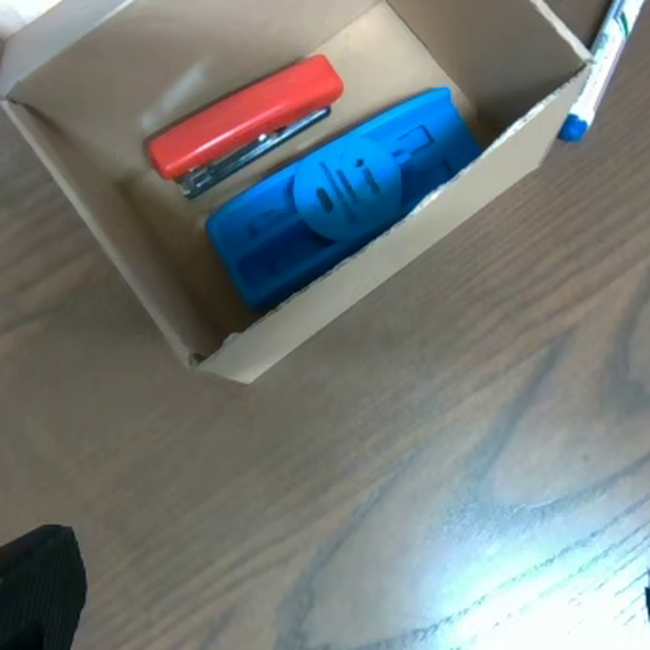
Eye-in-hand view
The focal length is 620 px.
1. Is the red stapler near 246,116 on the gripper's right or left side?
left
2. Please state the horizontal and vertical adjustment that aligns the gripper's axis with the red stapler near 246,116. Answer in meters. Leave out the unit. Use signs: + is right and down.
(-0.056, -0.039)
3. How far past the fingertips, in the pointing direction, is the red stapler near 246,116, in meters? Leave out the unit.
0.250
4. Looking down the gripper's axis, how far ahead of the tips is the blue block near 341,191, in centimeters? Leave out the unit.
23.3
